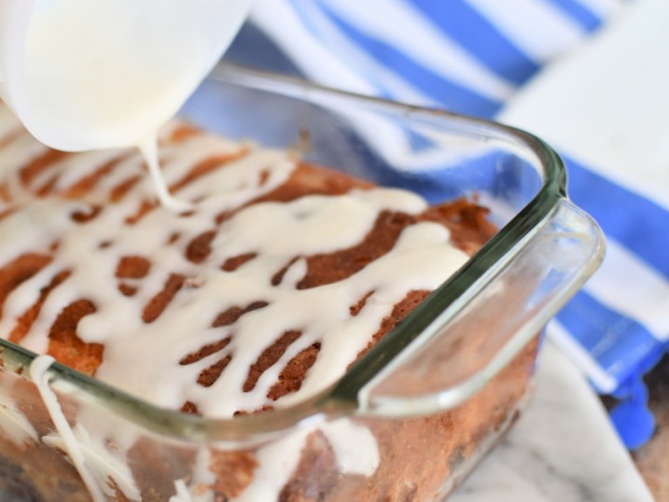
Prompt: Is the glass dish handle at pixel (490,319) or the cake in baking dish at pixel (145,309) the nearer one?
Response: the glass dish handle

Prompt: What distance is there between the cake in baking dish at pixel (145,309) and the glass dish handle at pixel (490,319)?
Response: approximately 4.1 inches

